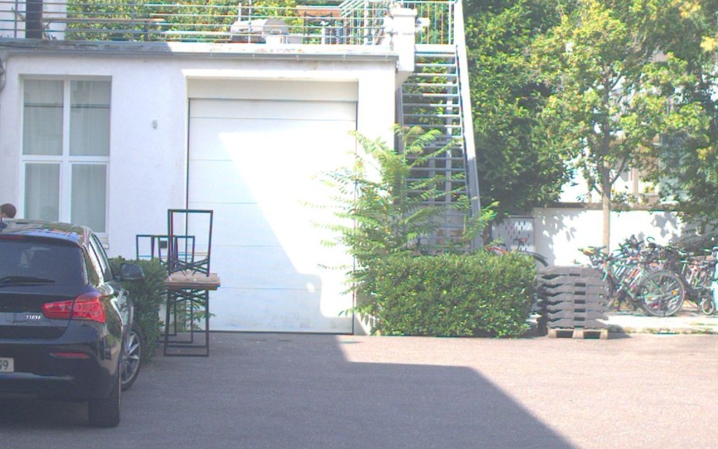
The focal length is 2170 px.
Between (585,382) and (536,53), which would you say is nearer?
(585,382)

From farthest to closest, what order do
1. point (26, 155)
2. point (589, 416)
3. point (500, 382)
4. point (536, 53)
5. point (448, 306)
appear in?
1. point (536, 53)
2. point (26, 155)
3. point (448, 306)
4. point (500, 382)
5. point (589, 416)

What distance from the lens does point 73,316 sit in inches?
582

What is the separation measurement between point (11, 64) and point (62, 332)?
16.5 meters

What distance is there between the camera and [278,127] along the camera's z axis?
103 feet

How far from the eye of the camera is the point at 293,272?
103 feet

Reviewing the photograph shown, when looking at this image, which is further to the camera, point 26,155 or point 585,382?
point 26,155

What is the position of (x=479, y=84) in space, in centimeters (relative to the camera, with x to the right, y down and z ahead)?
(209, -241, 3782)

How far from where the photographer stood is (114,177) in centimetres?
3141

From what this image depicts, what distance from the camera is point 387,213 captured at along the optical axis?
30324mm

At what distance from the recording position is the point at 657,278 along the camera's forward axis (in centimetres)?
3327

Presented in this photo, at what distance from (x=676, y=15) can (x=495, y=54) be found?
5159mm

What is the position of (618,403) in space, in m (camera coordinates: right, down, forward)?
(2.16, 1.48, 18.20)

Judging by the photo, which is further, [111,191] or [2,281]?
[111,191]

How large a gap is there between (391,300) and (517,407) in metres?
13.1

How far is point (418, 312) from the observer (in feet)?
94.5

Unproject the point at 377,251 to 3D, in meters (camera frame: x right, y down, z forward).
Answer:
(0.25, 0.38, 30.44)

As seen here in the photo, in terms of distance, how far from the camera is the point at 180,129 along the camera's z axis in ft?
101

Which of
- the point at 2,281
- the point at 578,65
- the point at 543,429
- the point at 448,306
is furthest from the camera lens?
the point at 578,65

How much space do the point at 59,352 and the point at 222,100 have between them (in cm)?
1695

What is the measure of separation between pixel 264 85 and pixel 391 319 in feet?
12.6

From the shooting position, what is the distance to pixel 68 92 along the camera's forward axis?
3131 cm

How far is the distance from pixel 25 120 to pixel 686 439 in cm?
1721
